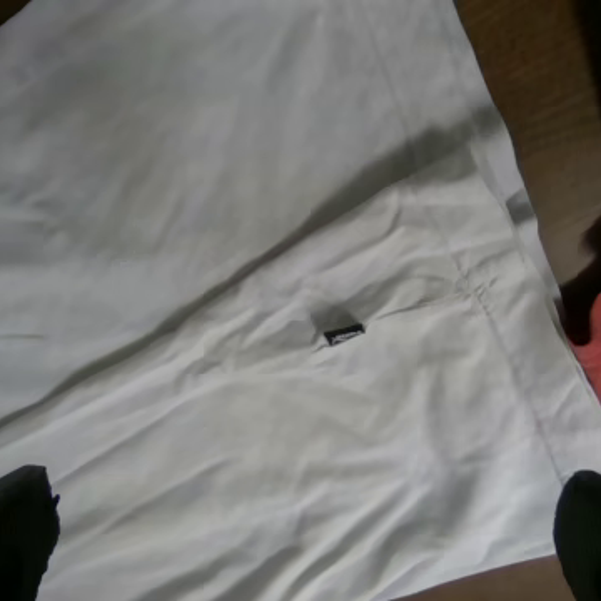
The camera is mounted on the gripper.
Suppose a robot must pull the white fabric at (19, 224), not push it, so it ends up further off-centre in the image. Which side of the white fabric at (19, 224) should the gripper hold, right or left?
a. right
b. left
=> b. left
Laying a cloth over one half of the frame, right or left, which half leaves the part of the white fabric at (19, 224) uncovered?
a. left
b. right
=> b. right
